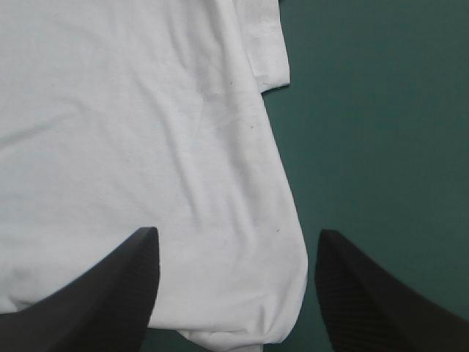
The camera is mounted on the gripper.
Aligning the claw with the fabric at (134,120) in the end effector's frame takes 11.4 centimetres left and 3.1 centimetres down.
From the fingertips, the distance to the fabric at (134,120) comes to 31.8 centimetres.
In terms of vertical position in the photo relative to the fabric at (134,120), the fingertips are further down.
